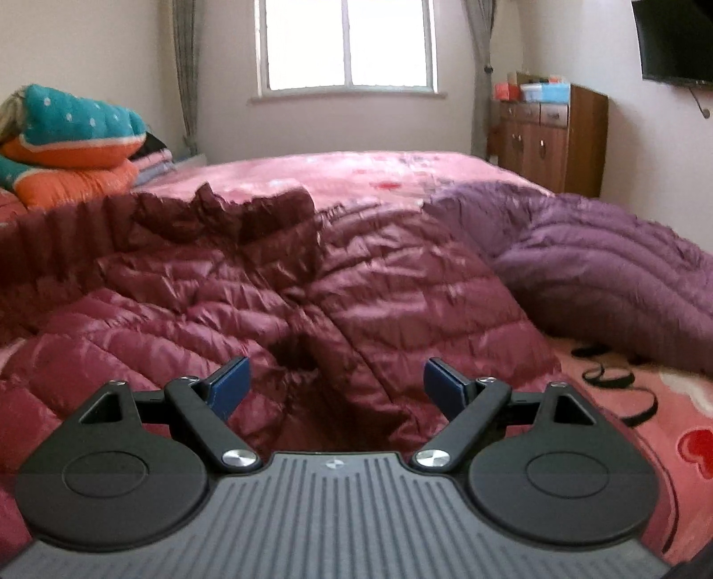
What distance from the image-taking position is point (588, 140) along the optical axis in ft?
3.84

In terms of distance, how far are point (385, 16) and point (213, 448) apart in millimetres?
2793

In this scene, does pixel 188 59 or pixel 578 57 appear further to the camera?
pixel 188 59

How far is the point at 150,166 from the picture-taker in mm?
1343

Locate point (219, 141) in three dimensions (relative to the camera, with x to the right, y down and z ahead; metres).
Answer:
(-1.045, -1.229, 2.297)

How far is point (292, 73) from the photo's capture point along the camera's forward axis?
6.910 ft

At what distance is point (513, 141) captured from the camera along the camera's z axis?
1777 mm

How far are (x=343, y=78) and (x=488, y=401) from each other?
2.63 meters

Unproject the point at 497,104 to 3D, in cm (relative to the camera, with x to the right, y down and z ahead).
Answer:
(103.3, -133.7, 188.2)

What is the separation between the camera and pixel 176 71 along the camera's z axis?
1.93 m

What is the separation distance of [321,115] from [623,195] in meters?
2.04

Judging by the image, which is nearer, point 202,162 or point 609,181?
point 609,181

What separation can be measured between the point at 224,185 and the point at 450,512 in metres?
1.07

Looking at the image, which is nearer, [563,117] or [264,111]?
[563,117]

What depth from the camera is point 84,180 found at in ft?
2.65

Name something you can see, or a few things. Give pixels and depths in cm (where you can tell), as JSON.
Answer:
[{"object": "black cord", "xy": [613, 382]}, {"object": "wooden cabinet", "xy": [553, 138], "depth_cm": 132.0}]

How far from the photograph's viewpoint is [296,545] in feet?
0.13

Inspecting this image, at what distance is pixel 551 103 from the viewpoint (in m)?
1.26
